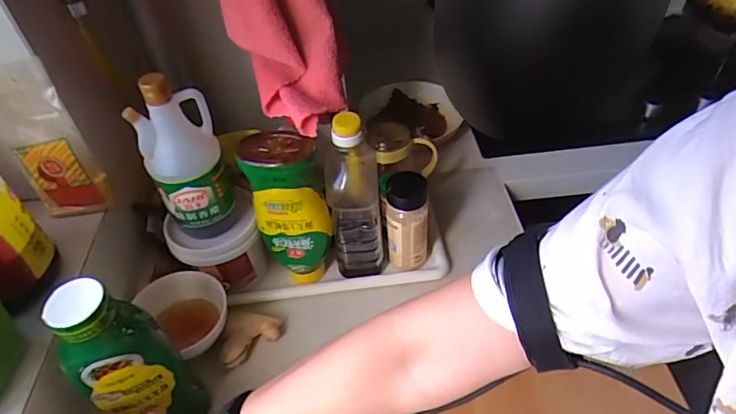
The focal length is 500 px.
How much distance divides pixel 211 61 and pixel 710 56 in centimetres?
98.3

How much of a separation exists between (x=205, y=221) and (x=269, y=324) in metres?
0.163

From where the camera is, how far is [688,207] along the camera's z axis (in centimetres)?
20.2

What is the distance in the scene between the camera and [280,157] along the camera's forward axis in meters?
0.590

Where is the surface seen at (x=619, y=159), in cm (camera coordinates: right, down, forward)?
(47.0, -8.8, 93.2)

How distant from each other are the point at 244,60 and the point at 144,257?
0.309 metres

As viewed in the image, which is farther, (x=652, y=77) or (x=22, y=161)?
(x=652, y=77)

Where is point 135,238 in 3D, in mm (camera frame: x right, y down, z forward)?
(-328, 44, 700)

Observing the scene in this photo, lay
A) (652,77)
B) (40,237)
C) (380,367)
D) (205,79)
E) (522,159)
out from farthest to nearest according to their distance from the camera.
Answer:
(652,77)
(522,159)
(205,79)
(40,237)
(380,367)

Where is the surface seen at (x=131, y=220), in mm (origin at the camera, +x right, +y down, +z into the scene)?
(-338, 20, 710)

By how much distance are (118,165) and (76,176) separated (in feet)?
0.507

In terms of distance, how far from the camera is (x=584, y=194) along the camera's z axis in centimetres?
93.8

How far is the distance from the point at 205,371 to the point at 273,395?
0.312 meters

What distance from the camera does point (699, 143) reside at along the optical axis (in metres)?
0.210

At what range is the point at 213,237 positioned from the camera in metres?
0.677

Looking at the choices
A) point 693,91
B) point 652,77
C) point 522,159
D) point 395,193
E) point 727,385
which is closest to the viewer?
point 727,385

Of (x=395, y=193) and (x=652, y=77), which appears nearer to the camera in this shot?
(x=395, y=193)

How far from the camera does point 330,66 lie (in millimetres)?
652

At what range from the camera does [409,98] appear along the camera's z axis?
109.8cm

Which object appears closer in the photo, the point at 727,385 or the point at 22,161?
the point at 727,385

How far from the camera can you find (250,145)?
60.3cm

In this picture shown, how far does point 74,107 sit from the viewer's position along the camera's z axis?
0.657 m

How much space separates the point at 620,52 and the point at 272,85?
2.582ft
